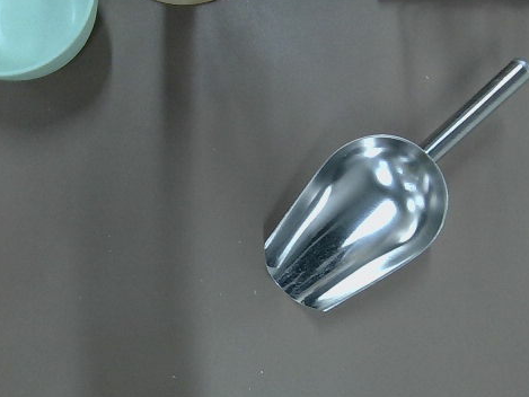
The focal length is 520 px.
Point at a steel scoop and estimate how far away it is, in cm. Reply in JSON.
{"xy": [368, 213], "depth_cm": 39.4}
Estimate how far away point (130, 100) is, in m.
0.428
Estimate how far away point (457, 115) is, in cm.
38.3
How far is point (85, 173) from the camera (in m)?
0.425
